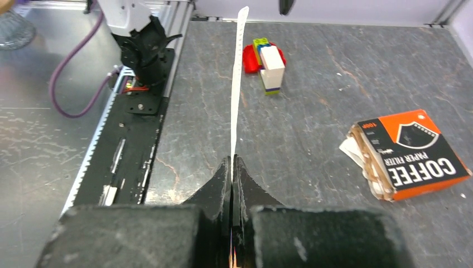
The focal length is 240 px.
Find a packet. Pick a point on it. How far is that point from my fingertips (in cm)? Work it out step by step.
Where the fingertips would meet: at (232, 162), depth ≈ 15.0 cm
Packet: at (413, 151), depth ≈ 39.8 cm
Forward = object depth − fingertip depth = 39.8 − 15.0 = 24.8 cm
Right of the fingertips ≈ 29.8 cm
Down from the fingertips ≈ 1.0 cm
Straight-line distance = √(forward² + right² + down²) = √(24.8² + 29.8² + 1.0²) = 38.8 cm
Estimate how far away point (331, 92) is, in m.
0.533
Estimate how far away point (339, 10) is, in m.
0.687
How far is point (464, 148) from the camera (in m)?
0.461
